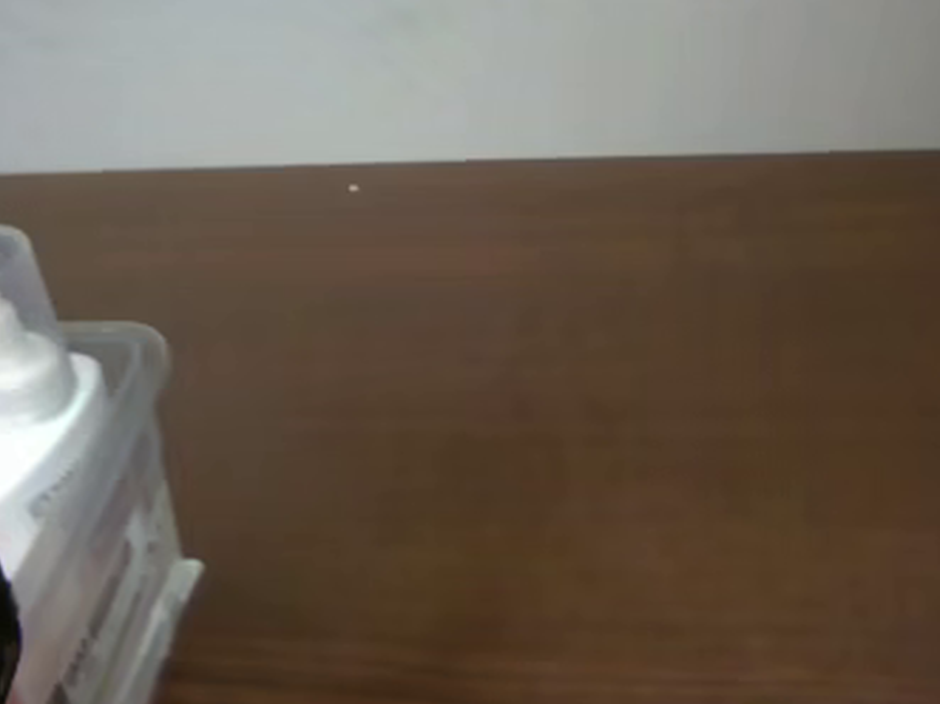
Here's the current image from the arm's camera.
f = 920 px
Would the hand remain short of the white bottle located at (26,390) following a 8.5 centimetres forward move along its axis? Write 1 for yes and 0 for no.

1

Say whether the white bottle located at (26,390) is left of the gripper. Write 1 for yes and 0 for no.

1

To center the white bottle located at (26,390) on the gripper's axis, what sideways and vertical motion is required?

left 11.2 centimetres / down 5.7 centimetres

